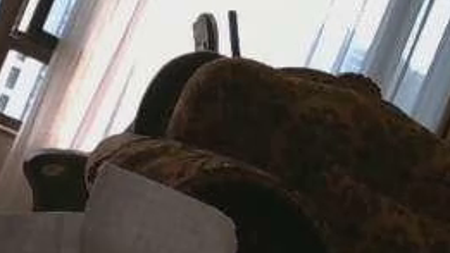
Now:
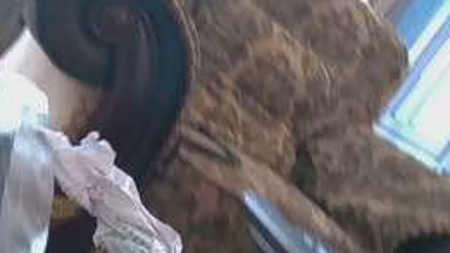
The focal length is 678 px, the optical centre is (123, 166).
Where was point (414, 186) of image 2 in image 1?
out of view
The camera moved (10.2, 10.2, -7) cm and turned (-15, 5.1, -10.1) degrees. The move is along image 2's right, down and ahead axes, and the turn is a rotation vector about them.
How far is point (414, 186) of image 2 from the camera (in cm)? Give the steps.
In image 1: out of view, so can't triangulate
Depth ≈ 151.7 cm
